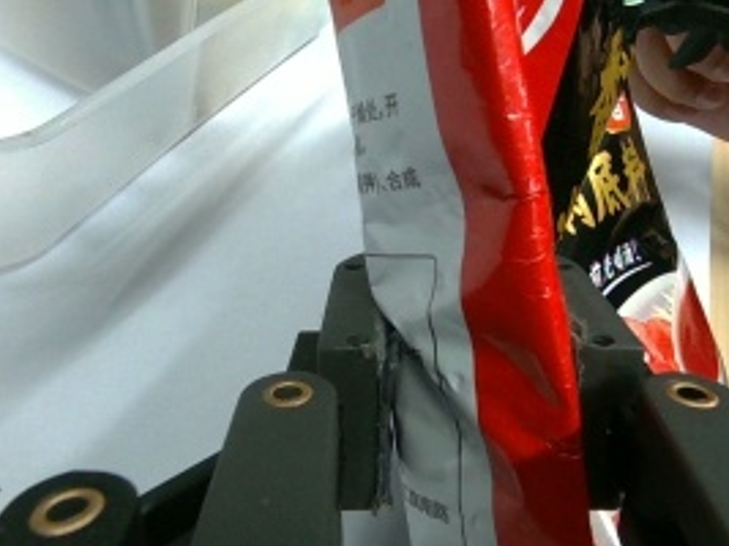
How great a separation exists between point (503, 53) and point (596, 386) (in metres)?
0.04

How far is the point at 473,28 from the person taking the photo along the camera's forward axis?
6.4 centimetres

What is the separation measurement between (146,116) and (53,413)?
85mm

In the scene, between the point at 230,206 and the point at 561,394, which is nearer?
the point at 561,394

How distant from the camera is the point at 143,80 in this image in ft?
0.53

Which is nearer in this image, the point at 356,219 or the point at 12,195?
the point at 12,195

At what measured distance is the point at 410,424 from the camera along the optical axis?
85 millimetres

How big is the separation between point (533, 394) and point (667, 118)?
247 mm

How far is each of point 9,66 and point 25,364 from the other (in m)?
0.11

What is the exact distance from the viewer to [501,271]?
0.227ft

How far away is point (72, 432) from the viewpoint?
14.3cm

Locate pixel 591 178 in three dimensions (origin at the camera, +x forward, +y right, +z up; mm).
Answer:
(148, 58, 24)

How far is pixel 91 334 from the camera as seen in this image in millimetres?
159

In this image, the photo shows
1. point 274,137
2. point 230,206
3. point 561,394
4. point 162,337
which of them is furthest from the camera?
point 274,137

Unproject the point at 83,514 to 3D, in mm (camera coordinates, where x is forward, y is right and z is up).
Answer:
(57, -26, -23)

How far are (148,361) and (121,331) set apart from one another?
1.1cm

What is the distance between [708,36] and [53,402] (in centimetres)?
22.9

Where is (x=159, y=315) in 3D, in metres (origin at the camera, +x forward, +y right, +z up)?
(0.169, -0.057, -0.012)

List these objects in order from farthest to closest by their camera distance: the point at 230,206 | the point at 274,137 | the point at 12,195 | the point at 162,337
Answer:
the point at 274,137
the point at 230,206
the point at 162,337
the point at 12,195

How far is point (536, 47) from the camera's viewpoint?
95 mm

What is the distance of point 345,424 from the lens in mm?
79

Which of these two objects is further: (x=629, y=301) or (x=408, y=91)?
(x=629, y=301)

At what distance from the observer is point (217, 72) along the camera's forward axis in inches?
8.14
